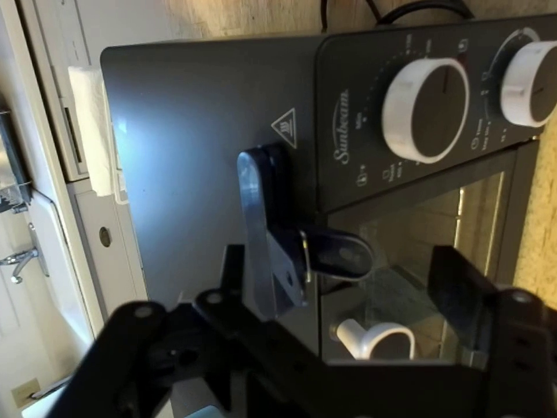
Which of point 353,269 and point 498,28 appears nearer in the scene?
point 353,269

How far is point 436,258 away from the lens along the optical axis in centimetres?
16.1

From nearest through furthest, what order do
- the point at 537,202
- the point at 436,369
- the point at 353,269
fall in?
the point at 436,369 < the point at 353,269 < the point at 537,202

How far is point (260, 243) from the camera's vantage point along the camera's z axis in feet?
0.615

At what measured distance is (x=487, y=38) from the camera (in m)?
0.203

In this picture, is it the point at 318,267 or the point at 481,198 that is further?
the point at 481,198

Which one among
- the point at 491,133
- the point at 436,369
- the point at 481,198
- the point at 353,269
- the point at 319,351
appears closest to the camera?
the point at 436,369

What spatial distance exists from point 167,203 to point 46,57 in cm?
113.5

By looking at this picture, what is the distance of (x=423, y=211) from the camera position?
227mm

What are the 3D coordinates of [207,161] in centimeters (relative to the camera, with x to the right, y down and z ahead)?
(-3.8, -2.5, 22.3)

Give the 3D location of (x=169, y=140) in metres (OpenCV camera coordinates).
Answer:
(-0.064, -0.040, 0.247)

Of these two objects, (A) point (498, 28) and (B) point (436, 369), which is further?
(A) point (498, 28)

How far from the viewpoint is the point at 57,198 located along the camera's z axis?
4.130 ft

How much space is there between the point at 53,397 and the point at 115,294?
0.430 m

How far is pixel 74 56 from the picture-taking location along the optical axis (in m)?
1.204

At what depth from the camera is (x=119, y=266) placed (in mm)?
1435

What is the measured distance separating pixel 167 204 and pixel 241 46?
0.128 metres

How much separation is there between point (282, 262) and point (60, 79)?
1.264m

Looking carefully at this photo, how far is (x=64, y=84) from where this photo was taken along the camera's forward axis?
1205mm

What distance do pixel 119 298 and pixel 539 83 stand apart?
1.472 metres

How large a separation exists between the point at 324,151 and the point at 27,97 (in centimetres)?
125.5

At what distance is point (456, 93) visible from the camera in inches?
6.81

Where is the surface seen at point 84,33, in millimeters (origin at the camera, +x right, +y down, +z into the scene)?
(-559, -504, 1207)
